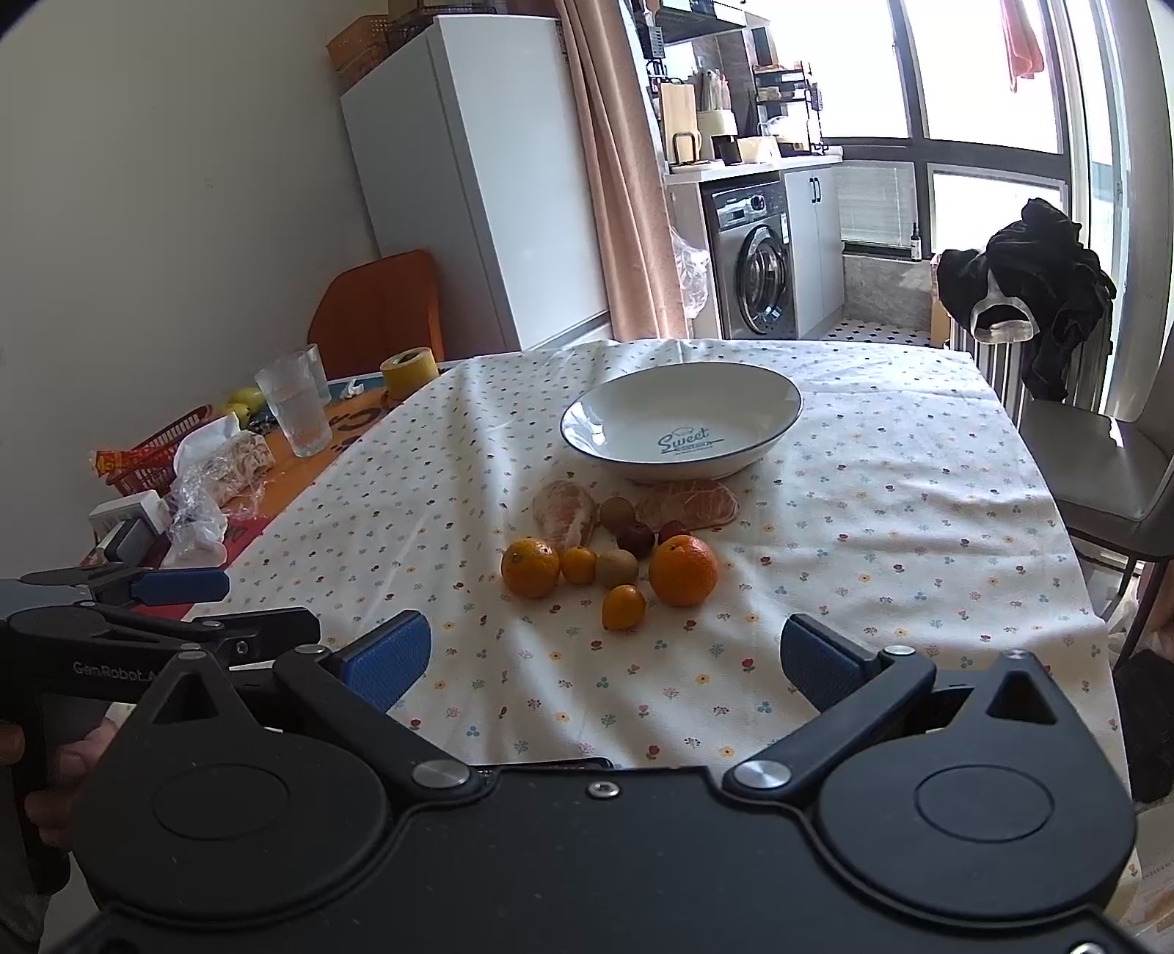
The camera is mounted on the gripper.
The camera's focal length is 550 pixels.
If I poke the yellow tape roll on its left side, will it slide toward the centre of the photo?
Yes
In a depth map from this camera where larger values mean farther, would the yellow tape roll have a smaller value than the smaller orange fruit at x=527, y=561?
No
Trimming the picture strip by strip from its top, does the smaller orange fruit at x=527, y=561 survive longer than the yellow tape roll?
Yes
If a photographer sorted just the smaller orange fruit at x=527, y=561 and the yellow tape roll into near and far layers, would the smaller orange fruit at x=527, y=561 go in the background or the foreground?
The foreground
